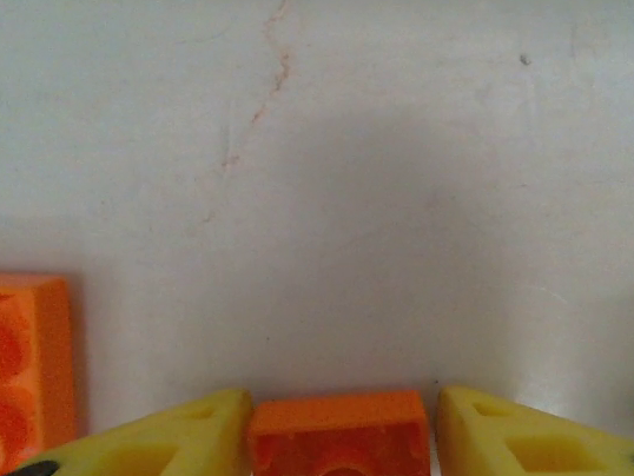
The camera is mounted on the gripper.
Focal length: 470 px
How far off is the surface at 217,77 from whoever took this picture? Report lengths in cm. Answer: Around 8.6 cm
What depth would a depth sensor at the camera report for the surface at 152,116? Report lengths in cm. Answer: Around 8.8 cm
Quick check: how far is the surface at 217,77 from the surface at 524,32? Report lengths in cm. Answer: Around 5.6 cm
